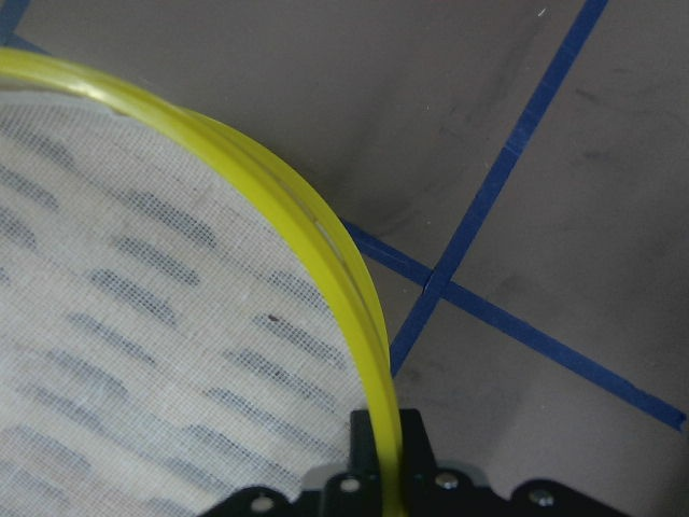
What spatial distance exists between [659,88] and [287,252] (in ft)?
0.715

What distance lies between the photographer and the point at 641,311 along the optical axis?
0.851ft

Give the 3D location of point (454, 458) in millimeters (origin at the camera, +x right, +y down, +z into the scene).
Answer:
(54, 106, 259)

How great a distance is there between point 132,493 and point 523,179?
221mm

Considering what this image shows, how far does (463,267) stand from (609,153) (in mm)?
95

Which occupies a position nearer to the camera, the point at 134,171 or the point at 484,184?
the point at 134,171

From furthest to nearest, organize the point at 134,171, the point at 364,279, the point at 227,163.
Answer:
1. the point at 364,279
2. the point at 134,171
3. the point at 227,163

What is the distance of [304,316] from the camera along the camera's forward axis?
16.3cm

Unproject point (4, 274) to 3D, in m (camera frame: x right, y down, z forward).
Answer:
(-0.116, 0.006, 0.165)

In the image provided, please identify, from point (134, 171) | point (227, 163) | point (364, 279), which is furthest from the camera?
point (364, 279)

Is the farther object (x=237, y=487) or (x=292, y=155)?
(x=292, y=155)

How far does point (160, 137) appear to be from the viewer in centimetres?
15.1

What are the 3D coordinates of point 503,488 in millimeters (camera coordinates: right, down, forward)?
(80, 123, 262)

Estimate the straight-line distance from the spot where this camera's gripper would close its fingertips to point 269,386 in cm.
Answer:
4.3

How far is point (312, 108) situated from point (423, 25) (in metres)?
0.068

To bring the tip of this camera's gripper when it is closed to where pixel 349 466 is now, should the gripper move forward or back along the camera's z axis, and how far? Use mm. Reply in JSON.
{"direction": "back", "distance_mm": 36}

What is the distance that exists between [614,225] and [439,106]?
0.109 meters

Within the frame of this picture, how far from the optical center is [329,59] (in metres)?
0.245

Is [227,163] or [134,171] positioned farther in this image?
[134,171]

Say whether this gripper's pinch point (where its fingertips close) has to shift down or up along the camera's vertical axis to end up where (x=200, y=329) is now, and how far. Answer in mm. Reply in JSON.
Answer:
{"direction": "up", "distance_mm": 35}

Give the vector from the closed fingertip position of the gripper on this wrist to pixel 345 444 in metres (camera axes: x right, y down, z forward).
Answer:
(-0.013, 0.003, 0.006)

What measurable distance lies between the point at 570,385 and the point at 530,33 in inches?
7.11

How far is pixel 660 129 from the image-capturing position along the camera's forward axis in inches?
10.00

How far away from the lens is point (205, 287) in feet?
0.545

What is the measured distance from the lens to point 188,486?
0.178 m

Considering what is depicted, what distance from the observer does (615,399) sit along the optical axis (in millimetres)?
262

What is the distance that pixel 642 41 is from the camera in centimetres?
25.1
